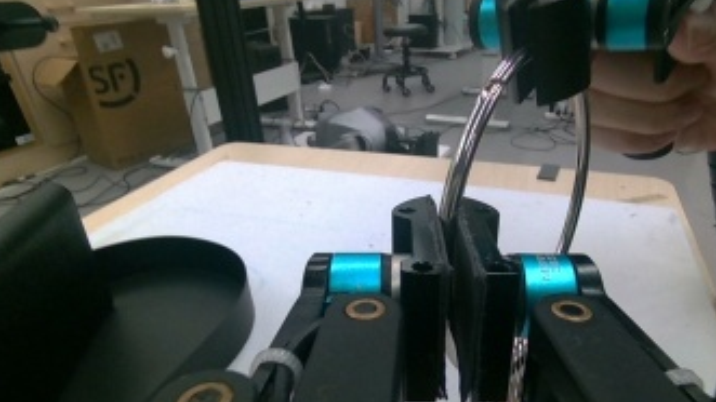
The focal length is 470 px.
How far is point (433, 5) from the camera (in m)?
3.887
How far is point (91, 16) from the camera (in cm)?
200.0
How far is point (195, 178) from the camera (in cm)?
52.8
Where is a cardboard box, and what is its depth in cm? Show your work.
Pixel: (117, 83)
Edges: (93, 23), (132, 163)
Span in pixels = sqrt((132 - 93)**2 + (163 - 23)**2) = 145 px
Actual span ~ 63.2 cm
Distance = focal length * actual span / span in pixels = 470 * 63.2 / 145 = 204.9 cm
